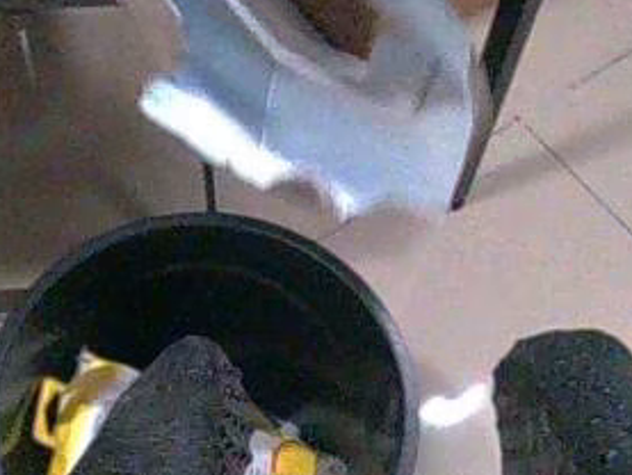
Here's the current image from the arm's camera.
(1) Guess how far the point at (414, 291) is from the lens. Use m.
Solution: 0.85 m.
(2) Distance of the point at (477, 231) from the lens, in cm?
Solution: 89 cm.
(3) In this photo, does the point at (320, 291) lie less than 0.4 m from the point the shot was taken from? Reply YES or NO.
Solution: NO.
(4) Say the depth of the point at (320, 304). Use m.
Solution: 0.60 m.
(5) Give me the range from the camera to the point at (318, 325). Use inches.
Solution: 24 in.
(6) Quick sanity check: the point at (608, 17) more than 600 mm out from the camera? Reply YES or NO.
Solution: YES.
